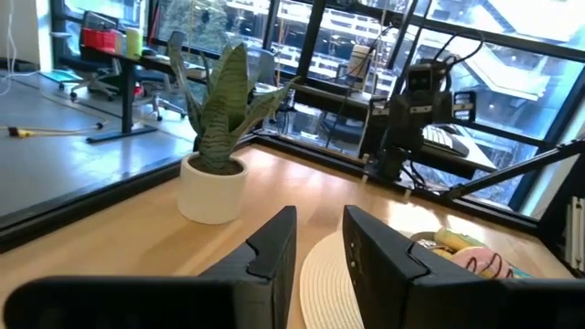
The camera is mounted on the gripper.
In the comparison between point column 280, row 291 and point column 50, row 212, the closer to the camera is point column 280, row 291.
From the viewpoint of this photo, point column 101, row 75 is three hundred fifty centimetres away.
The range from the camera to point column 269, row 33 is three hundred one centimetres.
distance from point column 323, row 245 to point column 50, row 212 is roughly thirty-four centimetres
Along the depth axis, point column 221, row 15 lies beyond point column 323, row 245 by two hundred seventy-nine centimetres.
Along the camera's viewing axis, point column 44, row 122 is two hundred sixty-four centimetres out.
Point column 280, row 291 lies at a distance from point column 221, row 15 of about three hundred sixty-seven centimetres.
